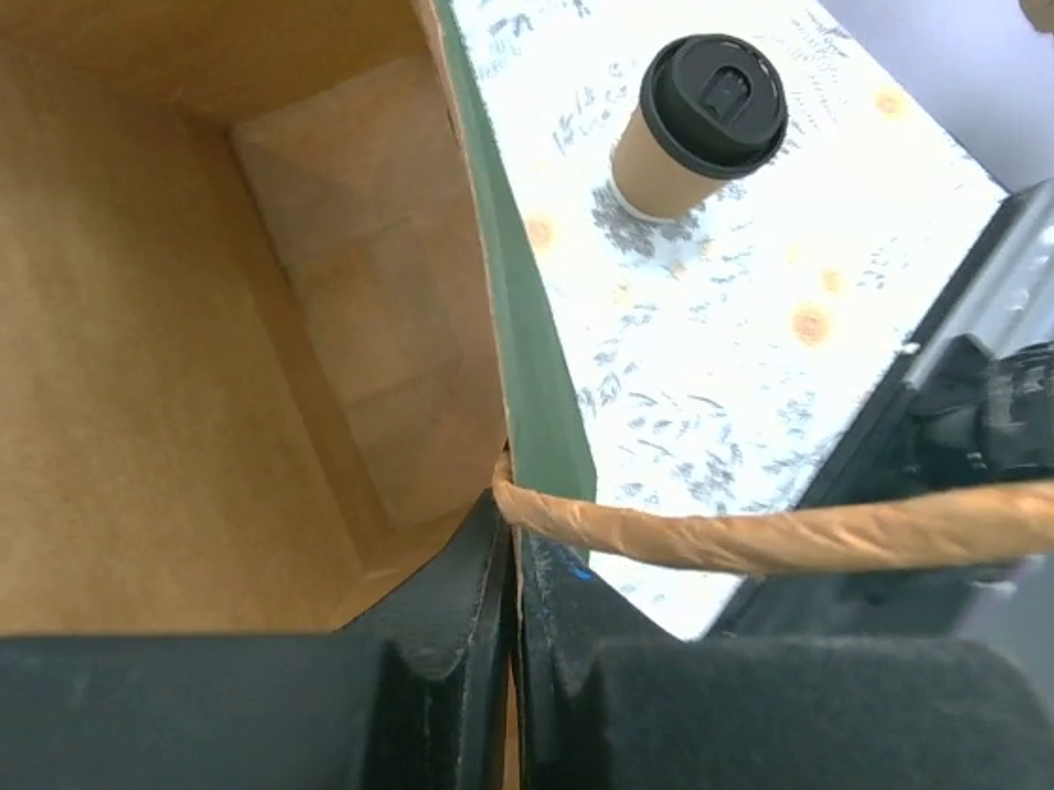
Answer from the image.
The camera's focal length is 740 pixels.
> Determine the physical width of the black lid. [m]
0.082 m.
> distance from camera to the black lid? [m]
0.406 m.
